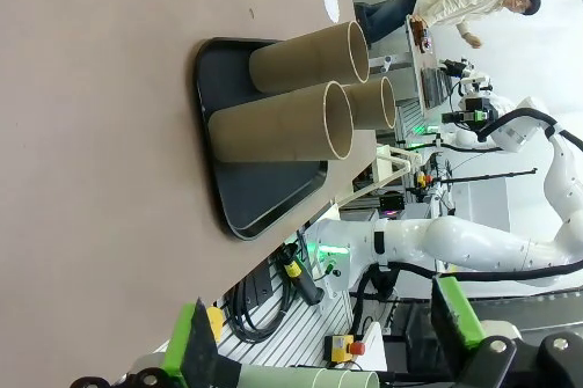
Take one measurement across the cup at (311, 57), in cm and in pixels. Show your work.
True size ≈ 16.1 cm
Edge pixels: (250, 65), (366, 51)
Size in the image = √((366 − 250)² + (65 − 51)²) = 117 px
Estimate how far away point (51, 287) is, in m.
0.259
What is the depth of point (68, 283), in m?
0.276
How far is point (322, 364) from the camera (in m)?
1.040
